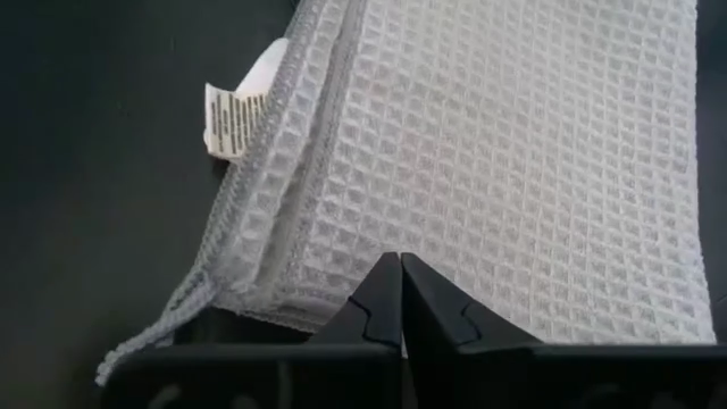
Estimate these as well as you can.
distance from camera to pixel (10, 274) (mm): 96
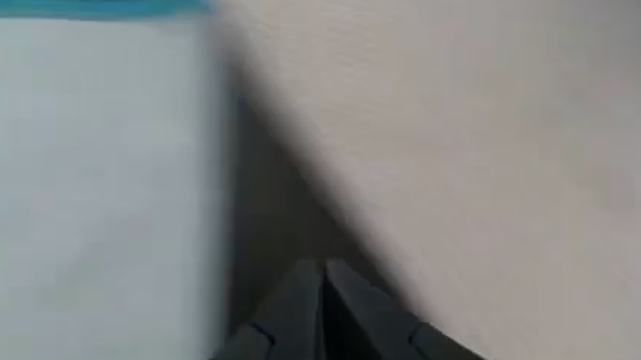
distance from camera to pixel (121, 6) (mm): 208
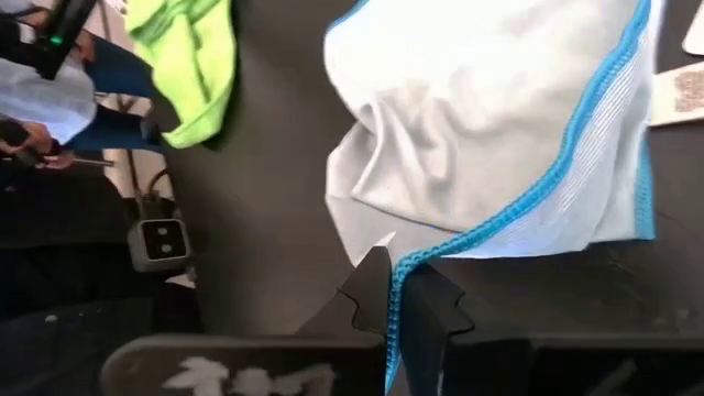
distance from camera to pixel (471, 188) (mm): 203
